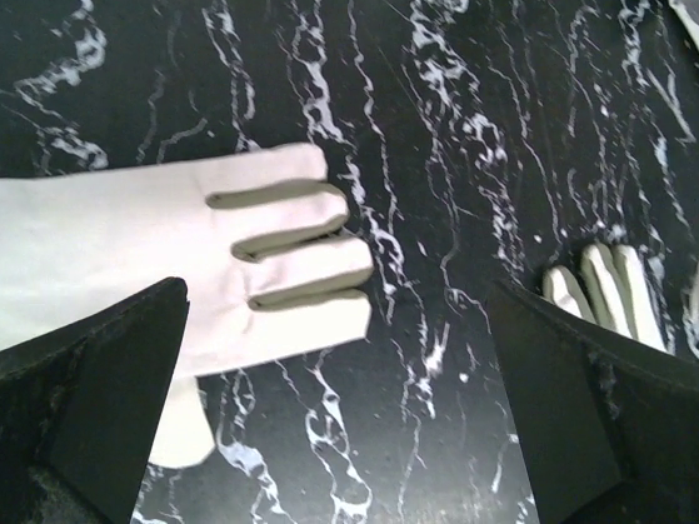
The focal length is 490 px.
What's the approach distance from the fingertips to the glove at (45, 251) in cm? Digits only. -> 8.2
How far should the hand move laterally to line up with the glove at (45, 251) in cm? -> left 16.4
